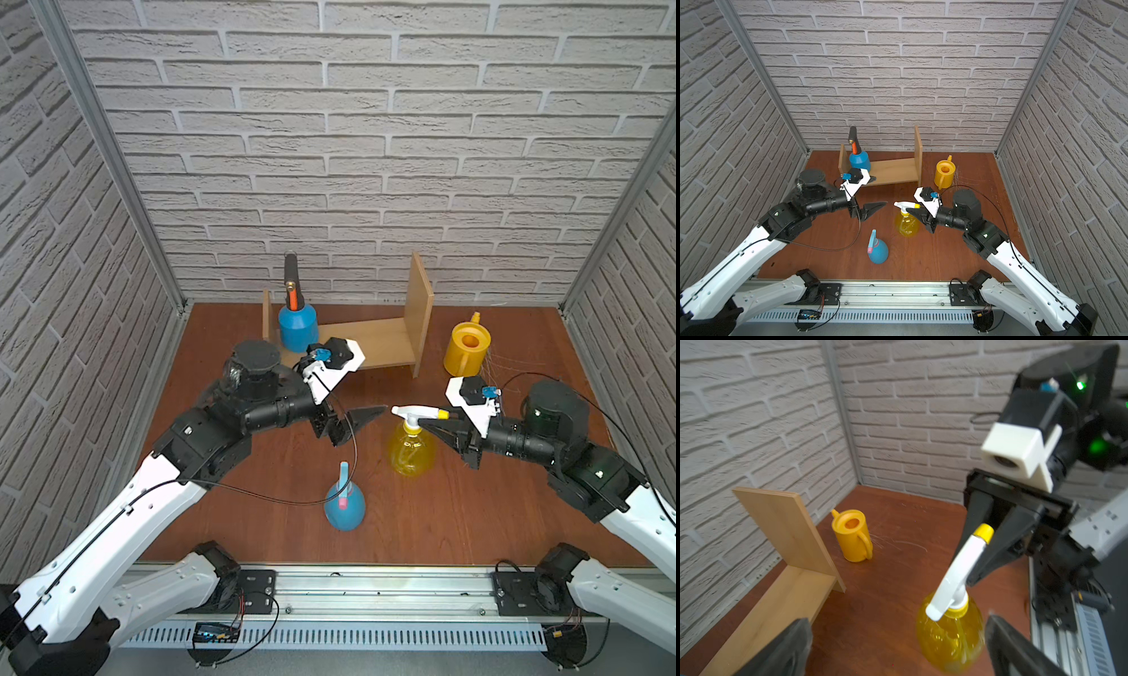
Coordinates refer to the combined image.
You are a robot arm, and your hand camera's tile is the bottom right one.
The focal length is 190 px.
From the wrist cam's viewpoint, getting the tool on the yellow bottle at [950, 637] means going down.
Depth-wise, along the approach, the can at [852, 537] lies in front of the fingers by 37.7 cm.
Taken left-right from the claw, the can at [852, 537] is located 12.8 cm to the left.
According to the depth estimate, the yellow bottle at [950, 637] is 18.5 cm from the camera.
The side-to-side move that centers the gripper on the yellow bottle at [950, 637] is 4.9 cm to the right.
